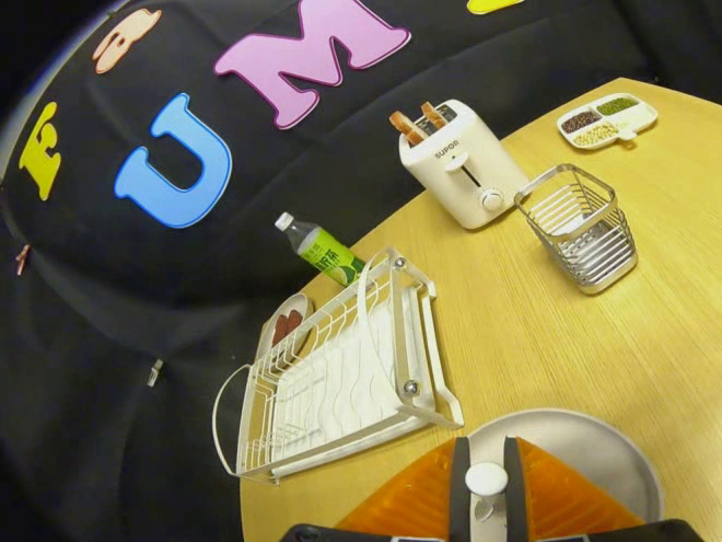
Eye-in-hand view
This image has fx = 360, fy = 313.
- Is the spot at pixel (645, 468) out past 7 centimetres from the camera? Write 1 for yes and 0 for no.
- 1
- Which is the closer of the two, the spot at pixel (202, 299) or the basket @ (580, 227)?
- the basket @ (580, 227)
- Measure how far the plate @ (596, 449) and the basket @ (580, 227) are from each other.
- roughly 19.5 centimetres
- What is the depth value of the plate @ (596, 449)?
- roughly 18.7 centimetres
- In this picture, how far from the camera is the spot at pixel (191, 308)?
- roughly 104.9 centimetres
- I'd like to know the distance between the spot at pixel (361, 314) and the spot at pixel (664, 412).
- roughly 26.2 centimetres
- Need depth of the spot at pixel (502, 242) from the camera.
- roughly 43.4 centimetres
